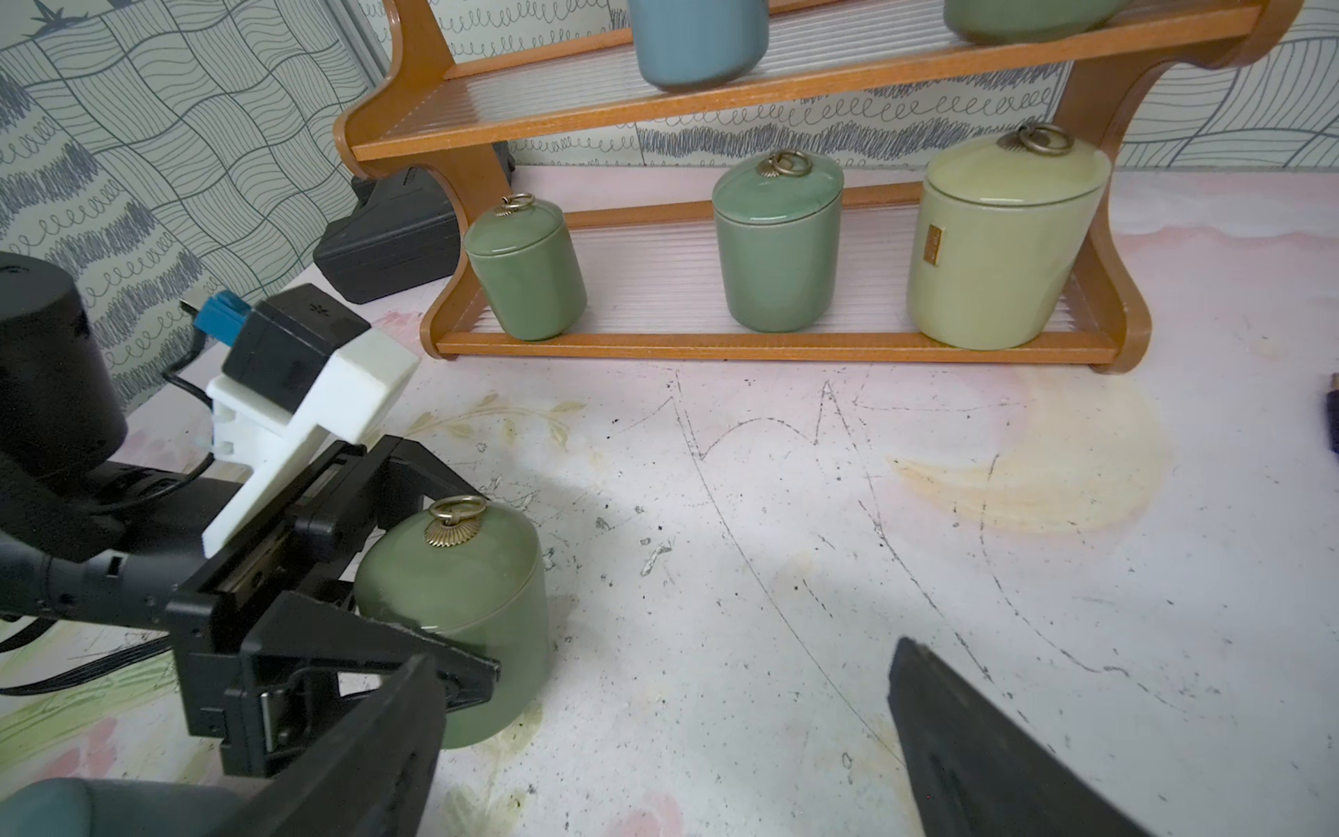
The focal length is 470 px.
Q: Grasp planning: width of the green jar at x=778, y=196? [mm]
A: roughly 74 millimeters
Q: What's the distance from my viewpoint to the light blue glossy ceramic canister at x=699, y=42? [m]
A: roughly 0.234 meters
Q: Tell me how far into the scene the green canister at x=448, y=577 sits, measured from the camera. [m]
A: roughly 0.188 meters
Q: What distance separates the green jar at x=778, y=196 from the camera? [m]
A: roughly 0.272 meters
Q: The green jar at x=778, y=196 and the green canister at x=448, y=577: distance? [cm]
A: roughly 24.9 centimeters
